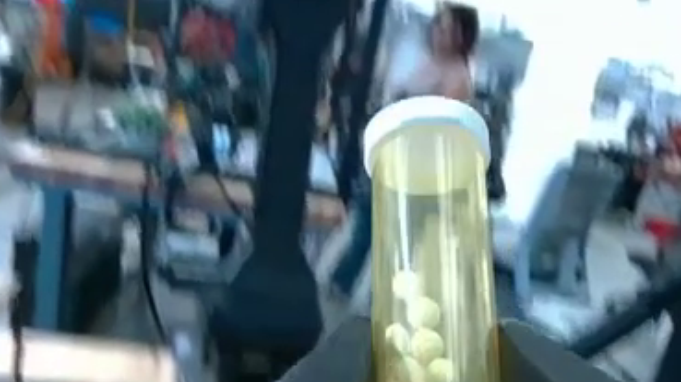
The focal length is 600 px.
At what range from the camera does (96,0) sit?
4.843m

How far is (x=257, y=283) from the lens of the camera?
0.461 m

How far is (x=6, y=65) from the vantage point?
495.3 centimetres

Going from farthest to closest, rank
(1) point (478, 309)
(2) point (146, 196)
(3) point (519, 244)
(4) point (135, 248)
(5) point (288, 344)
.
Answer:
(3) point (519, 244), (4) point (135, 248), (2) point (146, 196), (5) point (288, 344), (1) point (478, 309)

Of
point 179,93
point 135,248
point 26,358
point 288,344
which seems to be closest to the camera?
point 288,344

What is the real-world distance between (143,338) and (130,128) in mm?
796

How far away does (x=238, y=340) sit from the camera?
0.437 meters

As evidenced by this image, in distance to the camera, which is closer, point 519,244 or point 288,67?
point 288,67

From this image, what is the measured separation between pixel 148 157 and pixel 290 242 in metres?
1.207

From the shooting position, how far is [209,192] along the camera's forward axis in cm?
147.8

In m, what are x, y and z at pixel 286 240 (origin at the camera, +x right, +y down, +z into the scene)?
(-0.041, 0.040, 0.473)

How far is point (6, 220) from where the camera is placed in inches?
127.27

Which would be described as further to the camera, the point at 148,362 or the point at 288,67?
the point at 148,362

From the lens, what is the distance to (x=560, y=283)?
2.875 m

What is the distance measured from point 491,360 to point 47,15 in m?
5.469

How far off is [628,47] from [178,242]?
10.369 feet

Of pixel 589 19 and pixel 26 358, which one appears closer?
pixel 26 358

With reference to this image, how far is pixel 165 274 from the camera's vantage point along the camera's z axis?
2.447 m

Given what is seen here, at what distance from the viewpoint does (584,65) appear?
3.958m

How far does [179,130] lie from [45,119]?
3871mm

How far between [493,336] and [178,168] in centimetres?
145.9

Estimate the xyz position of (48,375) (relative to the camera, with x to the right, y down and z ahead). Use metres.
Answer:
(-0.256, 0.163, 0.534)

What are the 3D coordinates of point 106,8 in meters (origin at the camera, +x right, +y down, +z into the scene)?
(-1.774, -1.381, 4.848)
